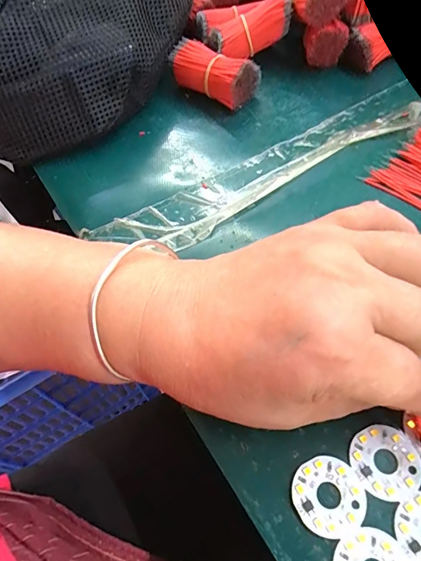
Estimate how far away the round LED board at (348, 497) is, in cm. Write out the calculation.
Edges: (327, 455), (327, 539)
True size ≈ 3.7 cm
Size in pixels = 539 - 455 = 84 px
Focal length ≈ 390 px
Depth = focal length × true size / size in pixels = 390 × 3.7 / 84 = 17.2 cm
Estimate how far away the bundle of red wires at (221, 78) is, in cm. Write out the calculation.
Edges: (171, 53), (255, 92)
True size ≈ 7.8 cm
Size in pixels = √((255 - 171)² + (92 - 53)²) = 93 px
Depth = focal length × true size / size in pixels = 390 × 7.8 / 93 = 32.7 cm
